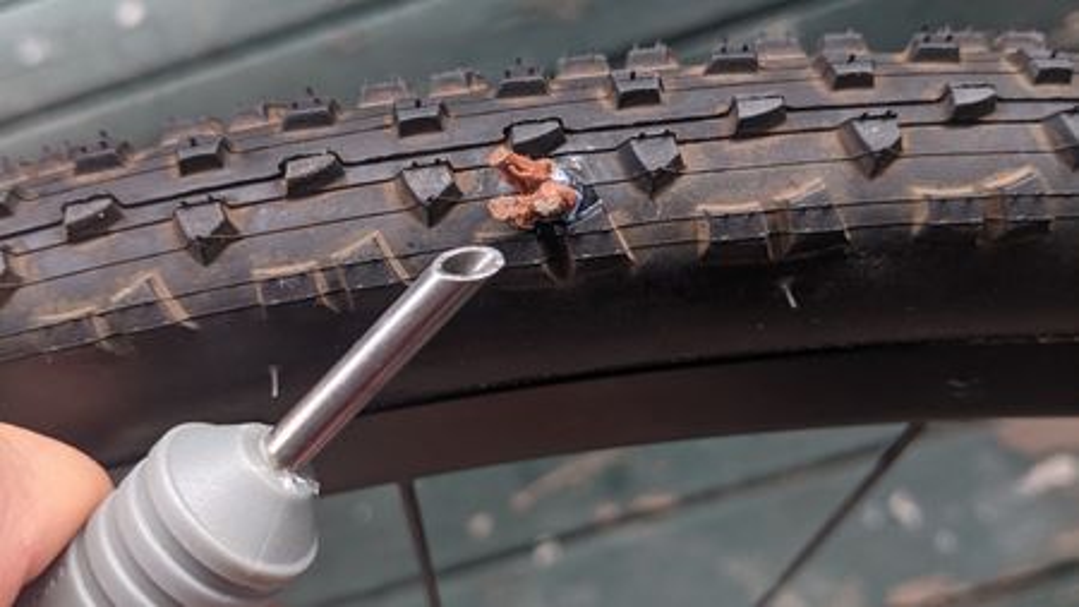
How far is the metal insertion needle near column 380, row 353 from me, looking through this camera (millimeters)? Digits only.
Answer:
171
